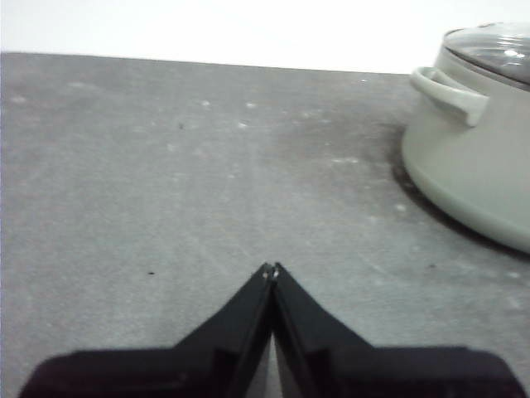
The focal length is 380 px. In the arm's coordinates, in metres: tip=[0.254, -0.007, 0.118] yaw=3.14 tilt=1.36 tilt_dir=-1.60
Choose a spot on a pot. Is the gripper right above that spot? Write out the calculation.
Pot: pixel (466, 143)
Spot straight below the gripper: below the image
Error right in the image ≈ 0.158 m
Error up in the image ≈ 0.179 m
Image right, in the arm's axes = (cos(yaw), sin(yaw)) = (cos(3.14), sin(3.14)) = (-1.000, 0.002)
Image up, in the arm's axes = (-sin(yaw), cos(yaw)) = (-0.002, -1.000)
Move = error right × image right + error up × image up = 0.158 × (-1.000, 0.002) + 0.179 × (-0.002, -1.000) = (-0.158, -0.179) m
Target = tip + move = (0.254, -0.007) + (-0.158, -0.179) = (0.096, -0.186) m
Length of the move = √((-0.158)² + (-0.179)²) = 0.239 m
Lined up (within 0.02 m)? 0.239 ≥ 0.02, so no
